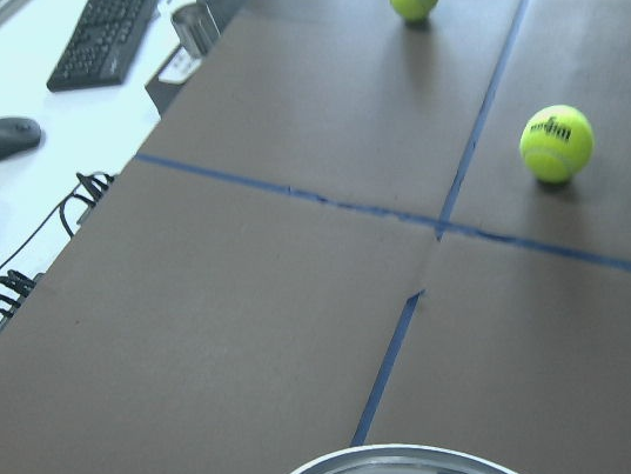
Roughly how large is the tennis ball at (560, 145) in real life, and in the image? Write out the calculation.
Actual span ≈ 6.8 cm
Opposite edges: (532, 117), (581, 167)
Span in the image = √((581 − 532)² + (167 − 117)²) = 70 px
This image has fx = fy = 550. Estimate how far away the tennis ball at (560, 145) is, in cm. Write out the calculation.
Distance from the camera = focal length × actual span ÷ span in the image = 550 × 6.8 ÷ 70 = 53.4 cm
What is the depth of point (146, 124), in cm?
86.5
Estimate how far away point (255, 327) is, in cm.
52.3
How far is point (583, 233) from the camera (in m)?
0.522
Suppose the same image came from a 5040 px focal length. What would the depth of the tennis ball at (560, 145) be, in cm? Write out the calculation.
Distance from the camera = focal length × actual span ÷ span in the image = 5040 × 6.8 ÷ 70 = 489.6 cm
